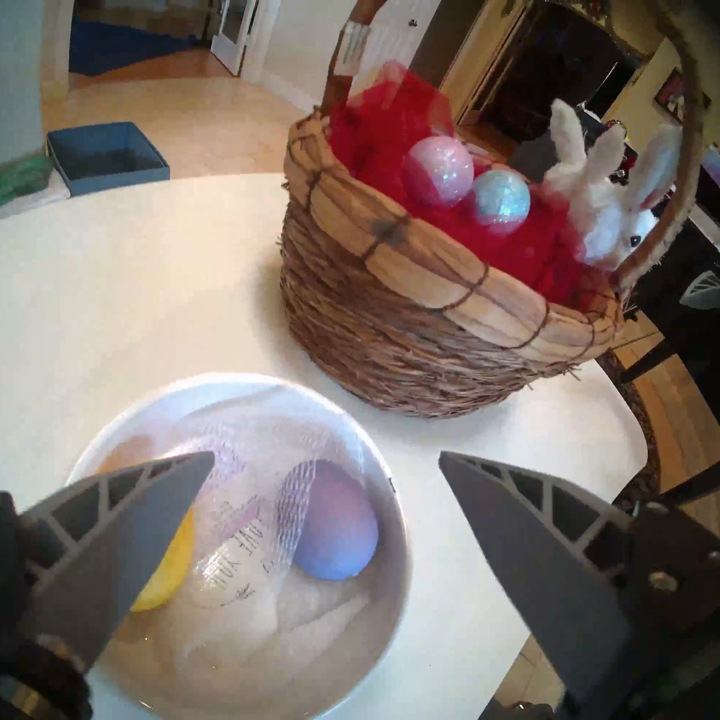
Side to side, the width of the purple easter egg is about 0.034 metres.
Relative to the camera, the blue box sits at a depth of 1.199 metres.
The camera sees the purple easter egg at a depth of 0.146 metres.
